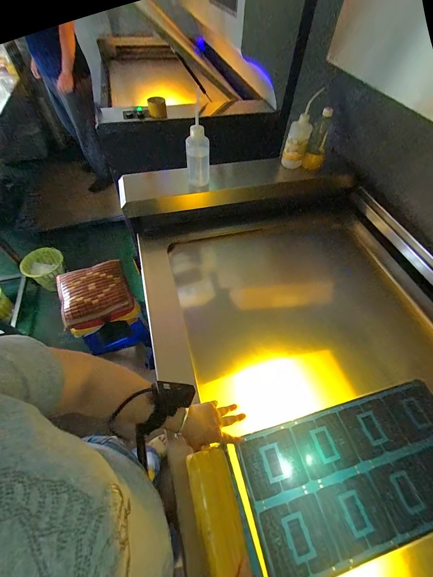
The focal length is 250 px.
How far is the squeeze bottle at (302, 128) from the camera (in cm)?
90.0
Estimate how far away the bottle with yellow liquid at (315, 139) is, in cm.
90.8
